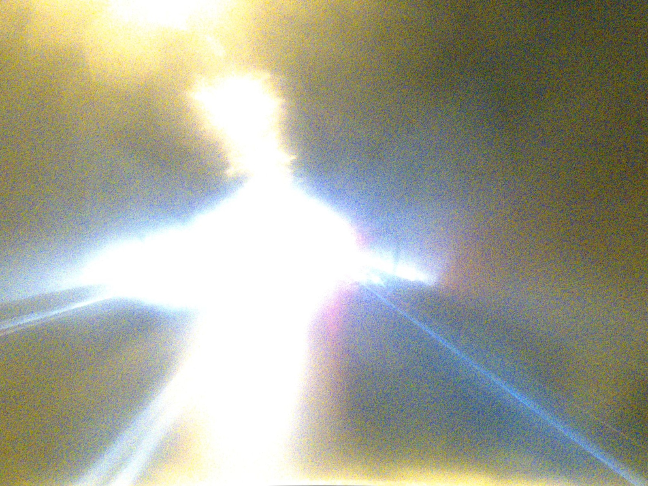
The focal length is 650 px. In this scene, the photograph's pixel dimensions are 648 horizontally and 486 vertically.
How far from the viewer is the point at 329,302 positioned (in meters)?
27.5

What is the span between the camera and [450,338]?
34.2 feet

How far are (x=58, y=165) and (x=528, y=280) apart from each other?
39.6 feet

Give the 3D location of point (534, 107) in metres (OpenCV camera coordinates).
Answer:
(3.46, -2.11, 10.74)

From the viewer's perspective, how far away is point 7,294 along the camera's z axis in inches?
543

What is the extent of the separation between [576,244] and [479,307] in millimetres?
4173

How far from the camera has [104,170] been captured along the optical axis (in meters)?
20.7

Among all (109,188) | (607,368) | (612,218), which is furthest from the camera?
(109,188)

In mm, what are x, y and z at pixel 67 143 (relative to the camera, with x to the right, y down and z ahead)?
(-6670, -2454, 16943)

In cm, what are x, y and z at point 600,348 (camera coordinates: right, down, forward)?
(345, 125, 820)

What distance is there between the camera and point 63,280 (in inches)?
682

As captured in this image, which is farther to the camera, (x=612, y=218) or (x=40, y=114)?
(x=40, y=114)

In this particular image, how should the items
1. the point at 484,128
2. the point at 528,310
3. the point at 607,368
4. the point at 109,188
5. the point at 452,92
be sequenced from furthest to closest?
1. the point at 109,188
2. the point at 452,92
3. the point at 484,128
4. the point at 528,310
5. the point at 607,368

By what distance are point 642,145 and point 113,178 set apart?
1757cm

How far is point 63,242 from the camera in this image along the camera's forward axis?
57.7 ft

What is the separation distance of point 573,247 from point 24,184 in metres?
12.0

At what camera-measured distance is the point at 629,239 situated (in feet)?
26.0

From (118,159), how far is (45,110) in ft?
20.3

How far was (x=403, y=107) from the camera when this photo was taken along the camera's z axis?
59.0ft

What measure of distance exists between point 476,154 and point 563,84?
500 centimetres

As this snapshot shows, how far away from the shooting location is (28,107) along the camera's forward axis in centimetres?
1431

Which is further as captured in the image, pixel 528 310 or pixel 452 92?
pixel 452 92

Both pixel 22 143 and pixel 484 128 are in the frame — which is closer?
pixel 484 128
